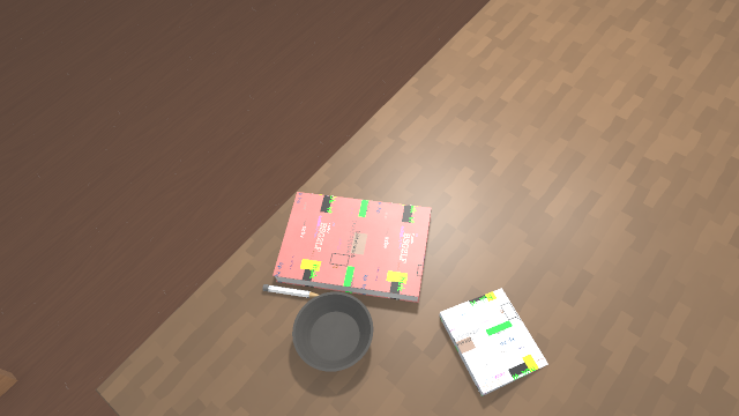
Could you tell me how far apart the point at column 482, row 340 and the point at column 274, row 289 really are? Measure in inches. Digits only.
12.4
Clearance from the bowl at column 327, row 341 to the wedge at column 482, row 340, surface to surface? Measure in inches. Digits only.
3.9
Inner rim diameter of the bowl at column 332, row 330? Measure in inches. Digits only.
4.2
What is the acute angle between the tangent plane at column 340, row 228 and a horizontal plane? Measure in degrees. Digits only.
0
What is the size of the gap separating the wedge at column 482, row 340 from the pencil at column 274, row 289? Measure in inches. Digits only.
6.9
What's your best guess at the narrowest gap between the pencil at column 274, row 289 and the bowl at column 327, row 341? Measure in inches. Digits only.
0.8
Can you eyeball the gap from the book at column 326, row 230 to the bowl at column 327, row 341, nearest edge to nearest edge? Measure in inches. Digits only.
0.6
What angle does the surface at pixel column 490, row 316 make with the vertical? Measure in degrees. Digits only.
80
